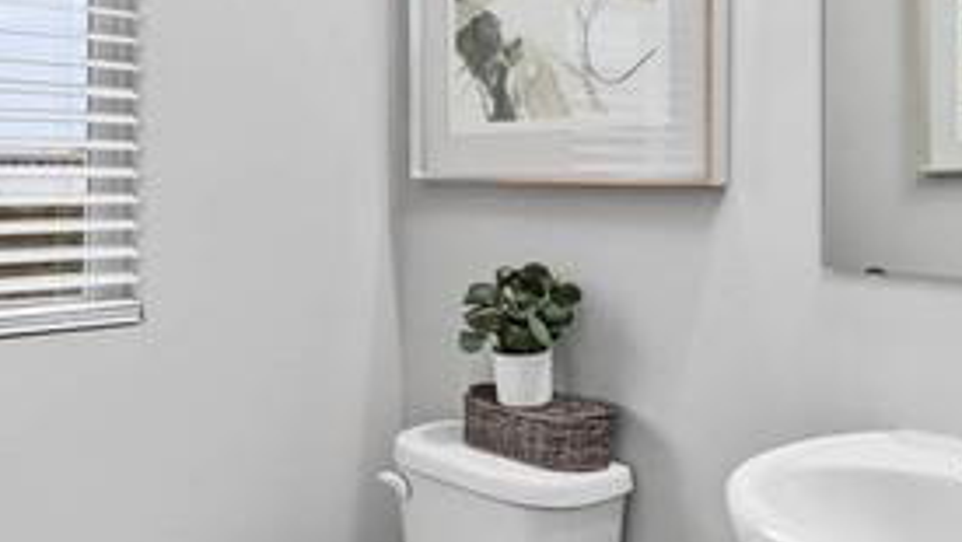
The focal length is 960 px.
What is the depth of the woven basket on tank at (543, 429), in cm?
150.6
